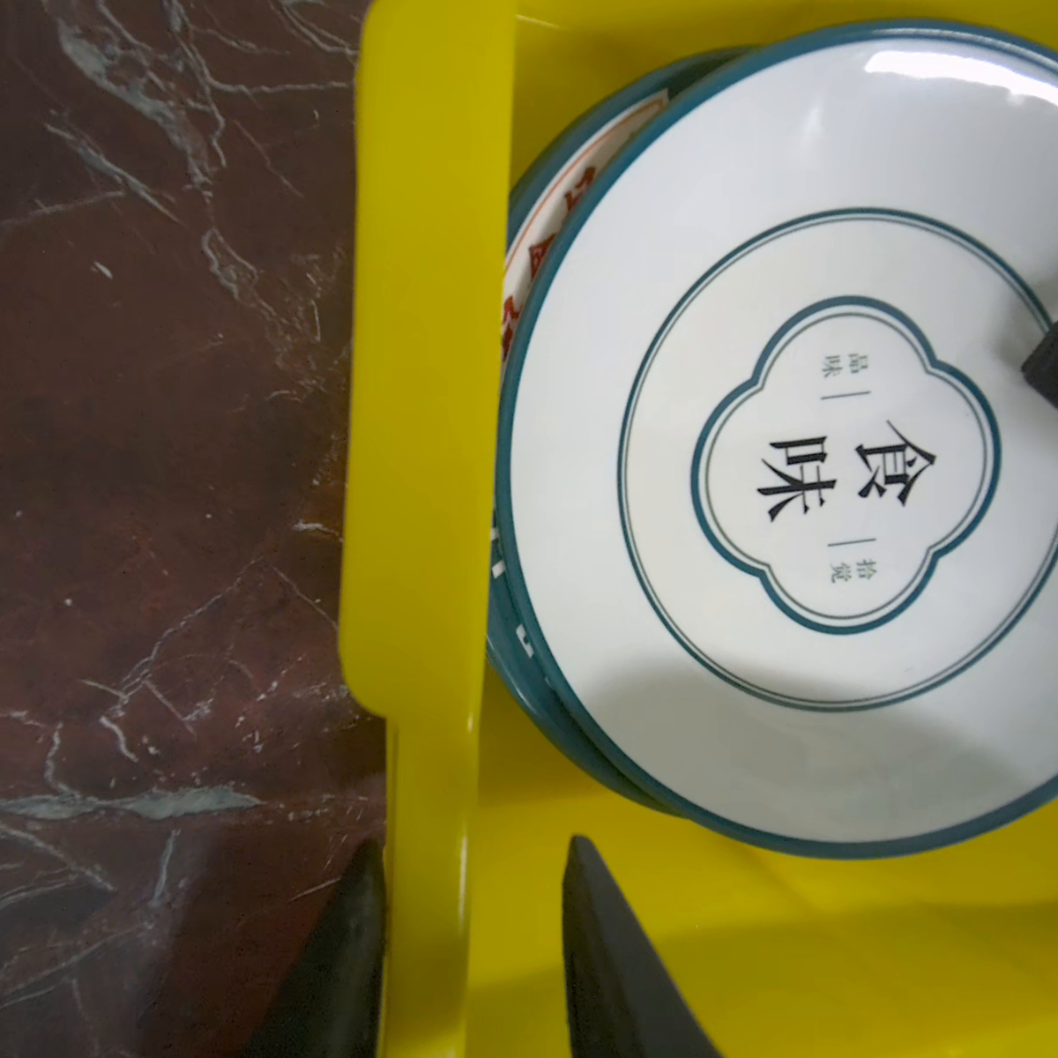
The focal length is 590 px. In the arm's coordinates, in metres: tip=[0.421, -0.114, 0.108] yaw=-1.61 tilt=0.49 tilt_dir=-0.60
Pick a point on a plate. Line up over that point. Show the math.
Plate: at (860, 604)
Going straight down, the gripper lands at: (470, 870)
Gap right in the image: about 0.129 m
Gap up in the image: about 0.025 m
Image right, in the arm's axes = (cos(yaw), sin(yaw)) = (cos(-1.61), sin(-1.61)) = (-0.039, -0.999)
Image up, in the arm's axes = (-sin(yaw), cos(yaw)) = (0.999, -0.039)
Move = gap right * image right + gap up * image up = 0.129 * (-0.039, -0.999) + 0.025 * (0.999, -0.039) = (0.020, -0.130) m
New position = tip + move = (0.421, -0.114) + (0.020, -0.130) = (0.441, -0.244) m
Length of the move = sqrt(0.020^2 + (-0.130)^2) = 0.132 m
Already lined up (within 0.02 m)? 0.132 >= 0.02, so no
